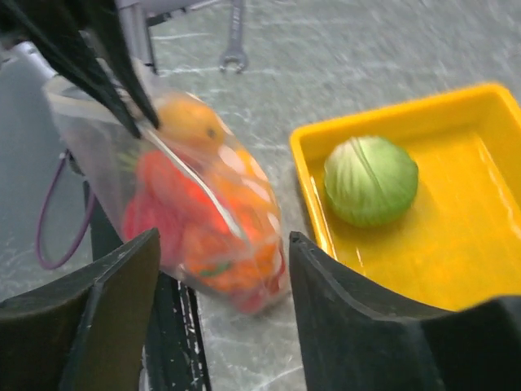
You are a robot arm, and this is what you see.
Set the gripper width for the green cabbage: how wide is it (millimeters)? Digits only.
93

